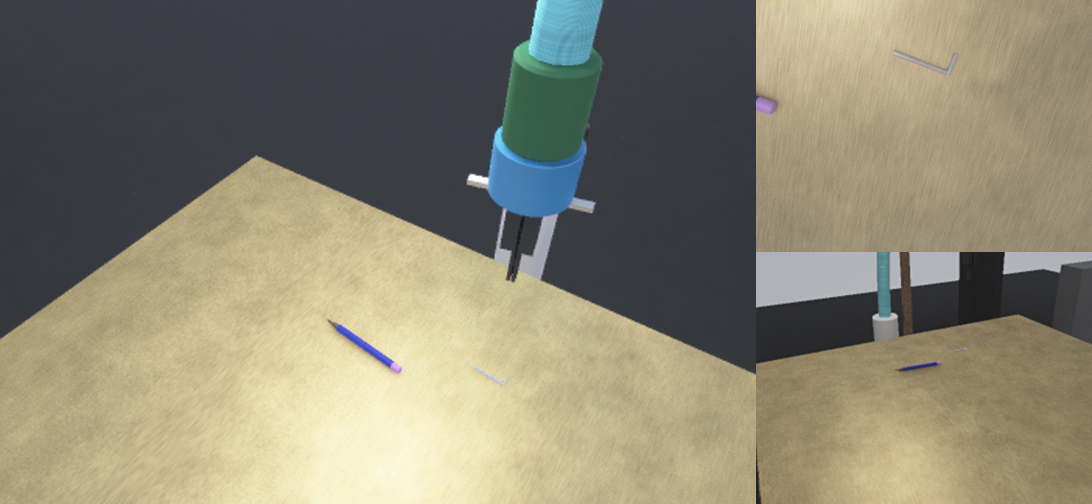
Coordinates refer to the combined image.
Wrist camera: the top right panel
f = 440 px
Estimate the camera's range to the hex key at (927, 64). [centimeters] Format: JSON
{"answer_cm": 30.5}
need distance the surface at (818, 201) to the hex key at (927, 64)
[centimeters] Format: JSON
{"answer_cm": 14.0}
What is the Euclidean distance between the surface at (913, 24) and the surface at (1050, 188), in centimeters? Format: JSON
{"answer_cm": 16.1}
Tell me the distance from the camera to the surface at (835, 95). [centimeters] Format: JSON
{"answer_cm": 31.7}
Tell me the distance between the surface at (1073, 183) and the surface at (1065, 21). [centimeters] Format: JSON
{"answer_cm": 12.2}
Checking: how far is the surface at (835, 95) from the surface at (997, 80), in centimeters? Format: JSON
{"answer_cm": 11.4}
